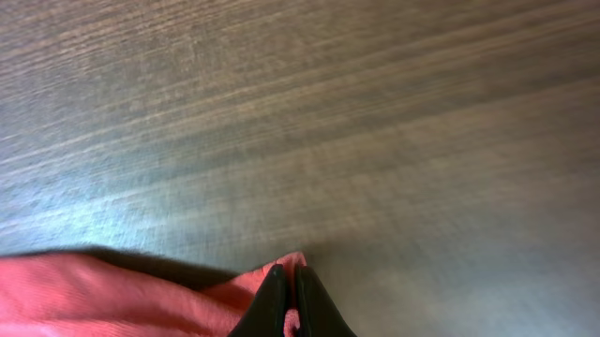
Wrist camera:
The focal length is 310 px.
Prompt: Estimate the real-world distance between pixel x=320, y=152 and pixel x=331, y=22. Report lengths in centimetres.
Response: The direct distance between pixel x=320, y=152 and pixel x=331, y=22 works out to 4.9 centimetres.

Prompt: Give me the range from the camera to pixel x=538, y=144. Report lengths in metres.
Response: Pixel x=538, y=144 appears at a camera distance of 0.105 metres.

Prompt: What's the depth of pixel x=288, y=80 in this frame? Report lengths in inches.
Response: The distance between the lens and pixel x=288, y=80 is 4.5 inches.

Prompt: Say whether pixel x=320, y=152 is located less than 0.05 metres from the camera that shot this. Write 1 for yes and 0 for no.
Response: 0

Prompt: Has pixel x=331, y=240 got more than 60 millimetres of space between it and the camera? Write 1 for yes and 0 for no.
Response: 1

